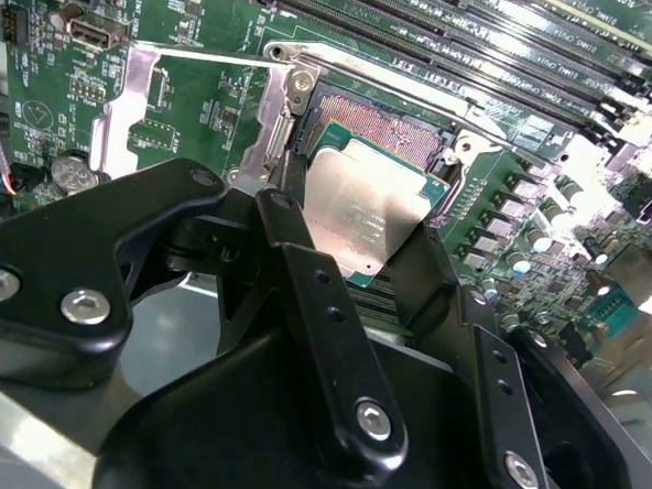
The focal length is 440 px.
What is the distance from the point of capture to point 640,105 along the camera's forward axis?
15.4cm

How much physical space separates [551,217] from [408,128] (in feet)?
0.256

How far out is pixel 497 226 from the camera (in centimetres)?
19.5

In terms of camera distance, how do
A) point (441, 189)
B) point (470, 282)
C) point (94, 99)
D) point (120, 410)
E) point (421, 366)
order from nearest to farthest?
point (120, 410) < point (421, 366) < point (441, 189) < point (94, 99) < point (470, 282)

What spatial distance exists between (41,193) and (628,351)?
0.969 feet

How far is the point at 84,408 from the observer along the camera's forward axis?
0.059 metres

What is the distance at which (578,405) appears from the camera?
9.6 centimetres

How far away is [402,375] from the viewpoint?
8.3 centimetres

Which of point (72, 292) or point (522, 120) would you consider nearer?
point (72, 292)

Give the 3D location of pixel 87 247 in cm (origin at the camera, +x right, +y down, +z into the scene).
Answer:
(-3.9, 0.0, 7.0)

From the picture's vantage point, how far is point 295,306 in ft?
0.251

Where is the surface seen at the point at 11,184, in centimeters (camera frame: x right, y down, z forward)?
(-12.9, -2.5, 17.5)

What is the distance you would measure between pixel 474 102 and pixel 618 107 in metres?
0.052

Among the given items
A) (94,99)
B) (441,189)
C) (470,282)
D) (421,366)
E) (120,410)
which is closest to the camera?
(120,410)

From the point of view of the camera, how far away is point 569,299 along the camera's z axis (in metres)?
0.230

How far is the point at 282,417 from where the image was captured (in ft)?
0.208

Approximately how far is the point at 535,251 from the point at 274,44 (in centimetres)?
15.3

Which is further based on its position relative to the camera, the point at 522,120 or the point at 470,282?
the point at 470,282

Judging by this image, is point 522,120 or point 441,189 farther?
point 522,120

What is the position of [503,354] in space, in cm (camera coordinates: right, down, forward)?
(3.8, 2.4, 9.5)

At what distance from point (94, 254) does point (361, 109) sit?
4.88 inches

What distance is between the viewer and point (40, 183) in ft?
0.628

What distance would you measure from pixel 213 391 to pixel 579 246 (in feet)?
0.669
